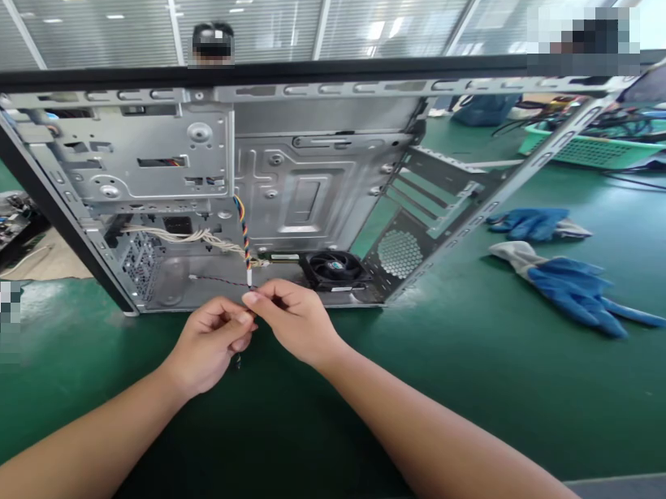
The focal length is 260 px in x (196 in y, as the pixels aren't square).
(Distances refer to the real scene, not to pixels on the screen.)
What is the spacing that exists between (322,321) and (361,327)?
17.1cm

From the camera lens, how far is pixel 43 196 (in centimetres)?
12.8

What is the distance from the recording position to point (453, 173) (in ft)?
1.11

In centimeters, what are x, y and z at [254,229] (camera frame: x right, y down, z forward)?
(-12.9, -4.4, 43.2)

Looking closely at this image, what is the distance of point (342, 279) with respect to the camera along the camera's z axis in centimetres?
41.4

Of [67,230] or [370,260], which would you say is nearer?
[67,230]

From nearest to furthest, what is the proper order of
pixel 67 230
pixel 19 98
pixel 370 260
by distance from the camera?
pixel 19 98 < pixel 67 230 < pixel 370 260

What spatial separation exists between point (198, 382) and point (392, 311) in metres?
0.32

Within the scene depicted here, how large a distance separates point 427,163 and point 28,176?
40.7 cm

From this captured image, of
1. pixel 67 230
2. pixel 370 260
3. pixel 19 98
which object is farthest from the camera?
pixel 370 260

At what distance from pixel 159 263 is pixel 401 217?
40.4cm

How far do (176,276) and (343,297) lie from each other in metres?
0.28

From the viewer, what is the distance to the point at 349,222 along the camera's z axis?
0.49m

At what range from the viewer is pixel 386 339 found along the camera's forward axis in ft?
1.36

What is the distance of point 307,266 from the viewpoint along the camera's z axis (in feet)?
1.39

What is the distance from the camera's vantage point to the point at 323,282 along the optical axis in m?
0.40

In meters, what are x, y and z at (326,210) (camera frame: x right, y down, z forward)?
(-0.012, -0.083, 0.449)

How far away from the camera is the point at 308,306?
0.27 metres

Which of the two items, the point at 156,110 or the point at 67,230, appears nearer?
the point at 156,110

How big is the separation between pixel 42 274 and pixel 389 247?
2.012 ft

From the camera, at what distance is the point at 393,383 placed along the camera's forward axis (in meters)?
0.27

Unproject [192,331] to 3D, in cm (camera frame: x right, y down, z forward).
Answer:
(-14.3, 12.0, 24.5)
